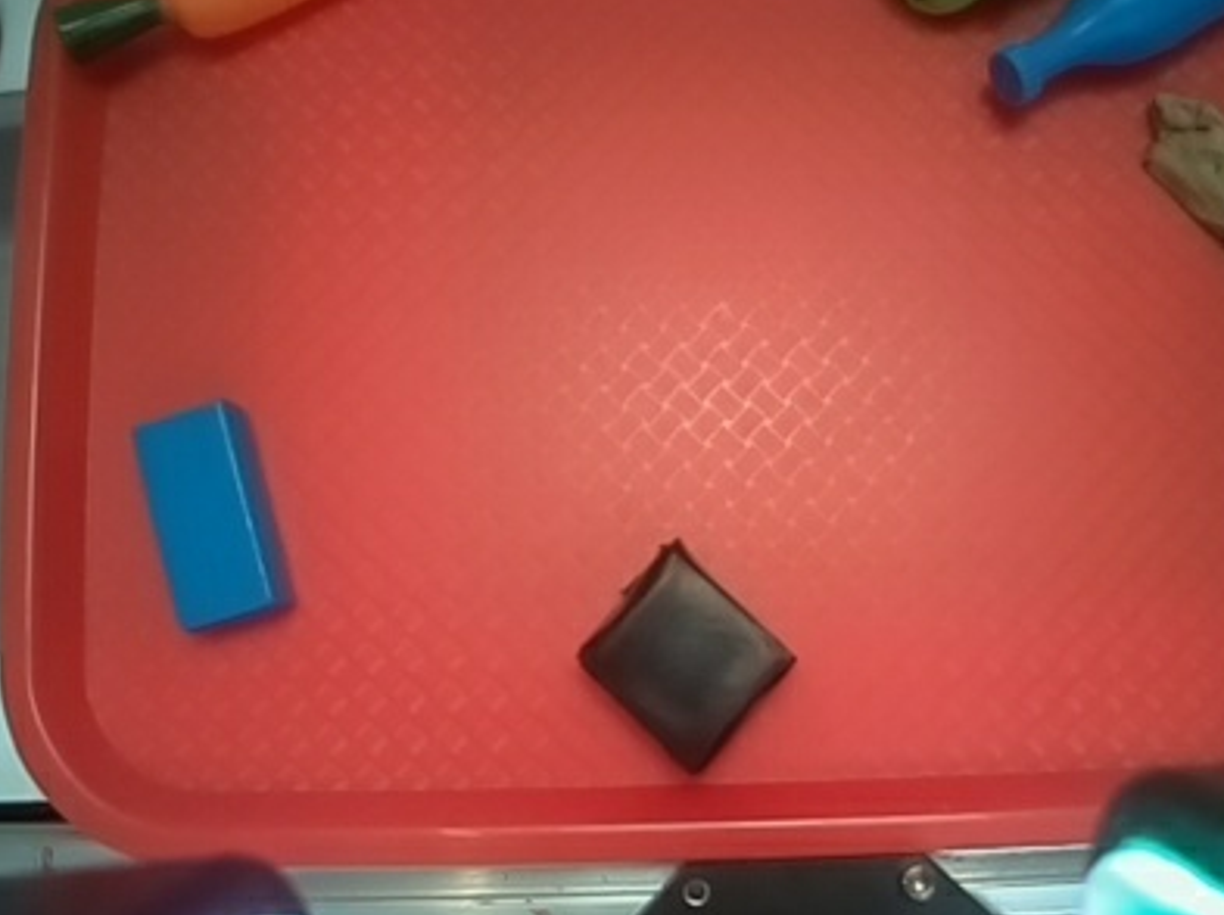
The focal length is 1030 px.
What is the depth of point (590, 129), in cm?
30.2
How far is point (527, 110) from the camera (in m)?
0.30
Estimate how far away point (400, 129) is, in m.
0.30
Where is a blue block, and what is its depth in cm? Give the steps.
Pixel: (210, 515)
Edges: (184, 413), (237, 624)
Span in pixels = √((237 − 184)² + (624 − 413)²) = 218 px
Actual span ≈ 6.2 cm
Depth = focal length × actual span / span in pixels = 1030 × 6.2 / 218 = 29.3 cm
